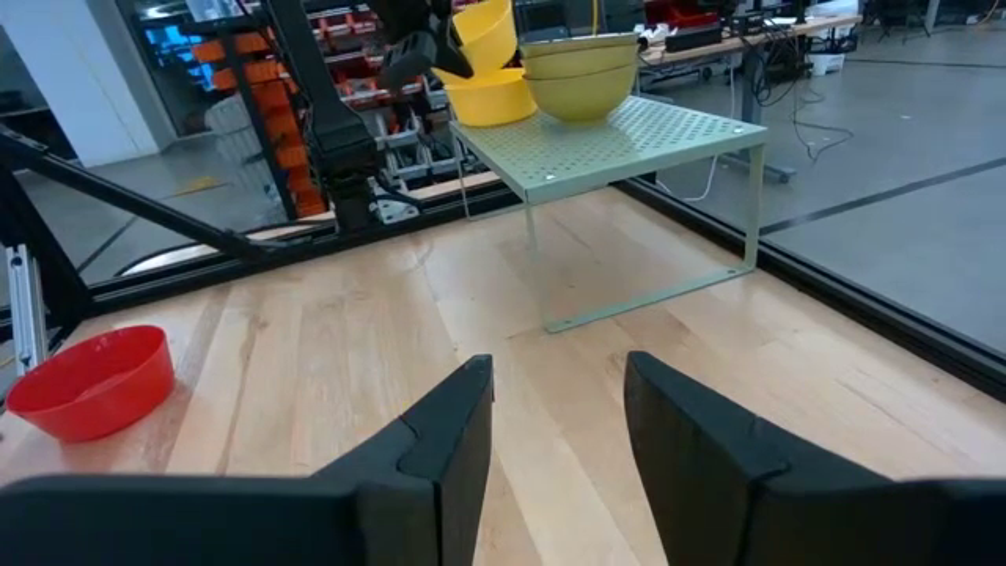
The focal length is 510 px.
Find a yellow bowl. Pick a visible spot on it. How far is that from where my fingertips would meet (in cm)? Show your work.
Where the fingertips would meet: at (553, 372), depth ≈ 10.9 cm
Yellow bowl: at (577, 99), depth ≈ 49.4 cm
Forward = object depth − fingertip depth = 49.4 − 10.9 = 38.5 cm
Right of the fingertips ≈ 6.1 cm
Down from the fingertips ≈ -19.9 cm
Straight-line distance = √(forward² + right² + down²) = √(38.5² + 6.1² + (-19.9)²) = 43.8 cm
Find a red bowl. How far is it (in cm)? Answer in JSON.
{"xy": [120, 395], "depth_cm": 41.6}
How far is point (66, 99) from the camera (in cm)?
417.5
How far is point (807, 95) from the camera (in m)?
4.138
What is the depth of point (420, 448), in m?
0.064
